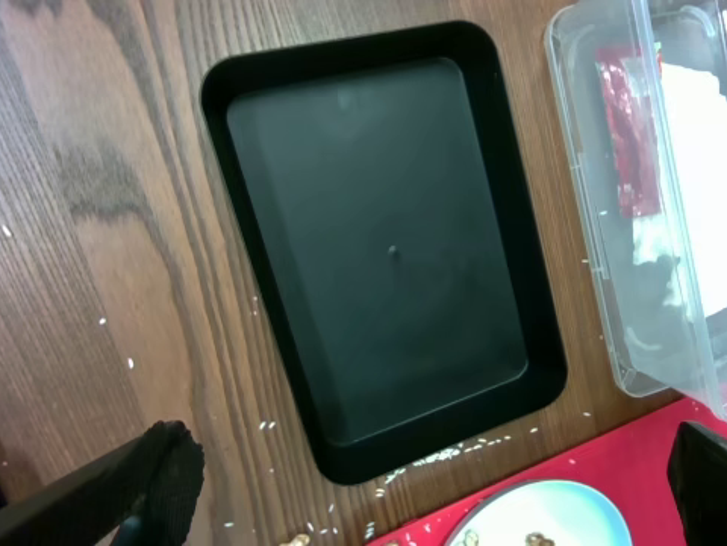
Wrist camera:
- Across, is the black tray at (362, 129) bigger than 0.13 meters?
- yep
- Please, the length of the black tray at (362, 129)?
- Roughly 0.283 meters.
